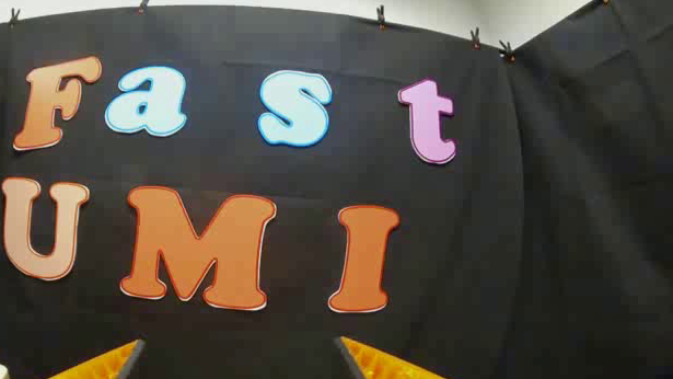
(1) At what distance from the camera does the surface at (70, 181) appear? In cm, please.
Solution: 74.0 centimetres
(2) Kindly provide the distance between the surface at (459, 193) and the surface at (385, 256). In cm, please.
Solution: 30.7 centimetres
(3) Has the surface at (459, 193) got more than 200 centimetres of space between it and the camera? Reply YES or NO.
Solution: NO
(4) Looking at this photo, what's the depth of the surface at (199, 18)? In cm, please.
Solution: 97.0 centimetres
